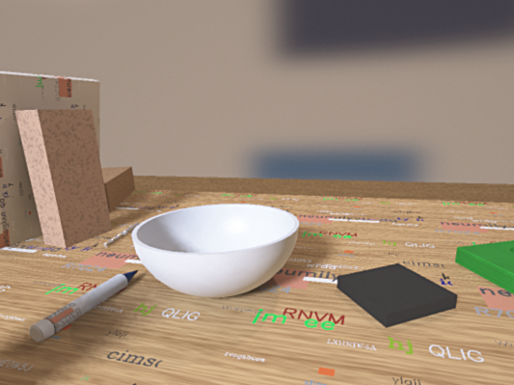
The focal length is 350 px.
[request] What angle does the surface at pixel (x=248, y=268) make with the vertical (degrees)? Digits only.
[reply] 18
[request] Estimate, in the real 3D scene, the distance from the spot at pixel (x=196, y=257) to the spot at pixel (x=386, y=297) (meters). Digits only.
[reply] 0.117
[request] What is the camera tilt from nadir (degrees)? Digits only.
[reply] 78
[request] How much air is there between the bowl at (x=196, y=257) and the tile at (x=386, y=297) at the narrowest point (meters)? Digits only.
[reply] 0.035
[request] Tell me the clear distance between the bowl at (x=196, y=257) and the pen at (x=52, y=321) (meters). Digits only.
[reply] 0.021
